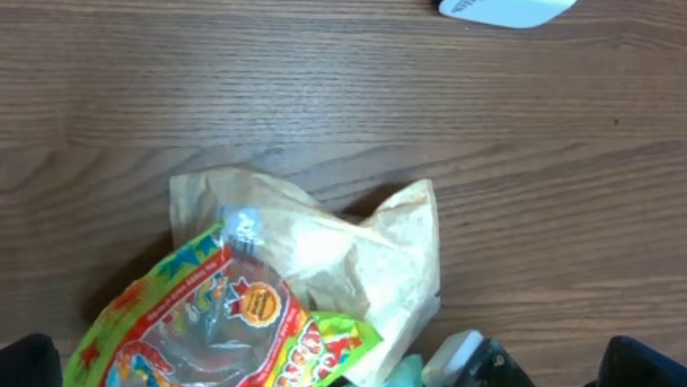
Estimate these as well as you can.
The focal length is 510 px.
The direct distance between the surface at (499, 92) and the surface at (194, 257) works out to 10.5 in.
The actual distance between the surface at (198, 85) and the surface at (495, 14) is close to 8.8 in.
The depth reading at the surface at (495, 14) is 15.0 in.
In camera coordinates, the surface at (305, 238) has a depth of 12.7 in.
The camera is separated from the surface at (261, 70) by 14.0 in.
